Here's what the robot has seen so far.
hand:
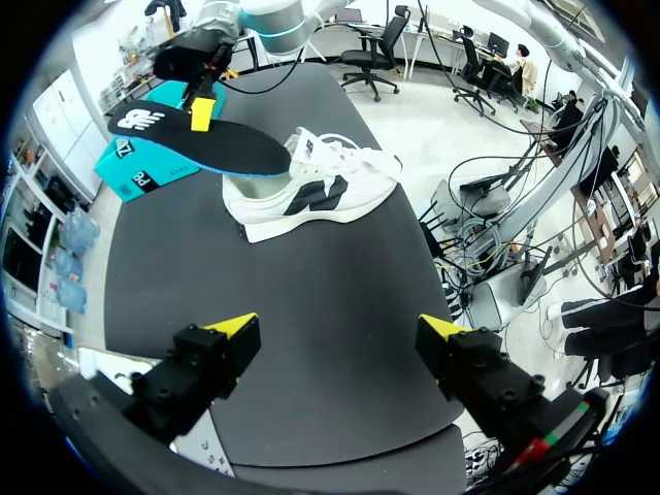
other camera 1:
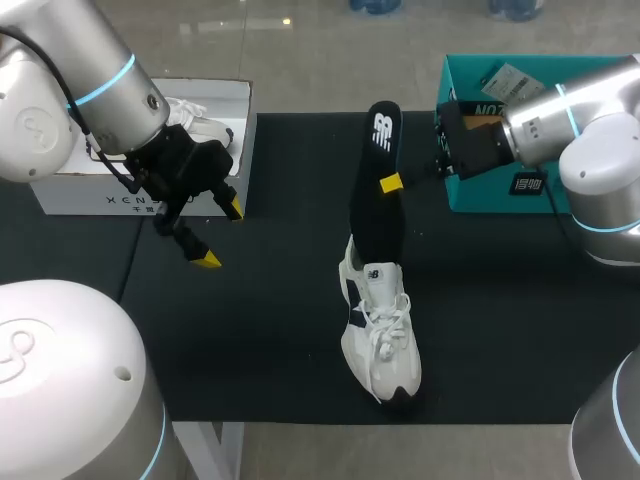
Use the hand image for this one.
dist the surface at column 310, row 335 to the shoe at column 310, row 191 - 19.7 cm
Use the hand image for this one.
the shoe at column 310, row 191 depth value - 29.0 cm
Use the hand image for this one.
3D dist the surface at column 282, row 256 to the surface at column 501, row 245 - 95.7 cm
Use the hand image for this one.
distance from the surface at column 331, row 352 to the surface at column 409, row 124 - 202.1 cm
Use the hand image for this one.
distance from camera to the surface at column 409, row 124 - 170.7 cm
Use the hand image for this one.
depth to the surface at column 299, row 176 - 26.9 cm
